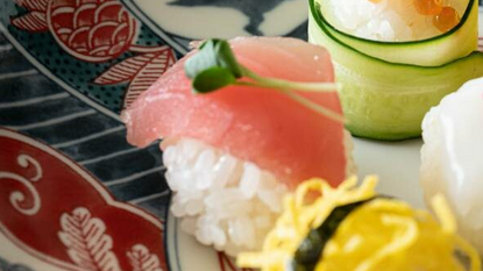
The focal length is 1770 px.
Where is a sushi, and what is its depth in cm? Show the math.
Pixel: (242, 133)
Edge pixels: (172, 212), (321, 49)
Size in pixels = √((321 − 172)² + (212 − 49)²) = 221 px
Actual size ≈ 3.9 cm
Distance from the camera = focal length × actual size / size in pixels = 1770 × 3.9 / 221 = 31.2 cm
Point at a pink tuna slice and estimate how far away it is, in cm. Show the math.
Pixel: (250, 114)
Edge pixels: (134, 102), (341, 126)
Size in pixels = √((341 − 134)² + (126 − 102)²) = 208 px
Actual size ≈ 3.7 cm
Distance from the camera = focal length × actual size / size in pixels = 1770 × 3.7 / 208 = 31.5 cm
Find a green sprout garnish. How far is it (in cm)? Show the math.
Pixel: (236, 75)
Edge pixels: (187, 59), (342, 116)
Size in pixels = √((342 − 187)² + (116 − 59)²) = 165 px
Actual size ≈ 2.9 cm
Distance from the camera = focal length × actual size / size in pixels = 1770 × 2.9 / 165 = 31.1 cm
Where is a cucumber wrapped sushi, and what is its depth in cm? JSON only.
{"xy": [397, 30], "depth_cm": 33.2}
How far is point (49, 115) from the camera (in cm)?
33.2
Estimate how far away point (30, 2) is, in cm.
34.6
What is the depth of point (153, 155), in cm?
33.1
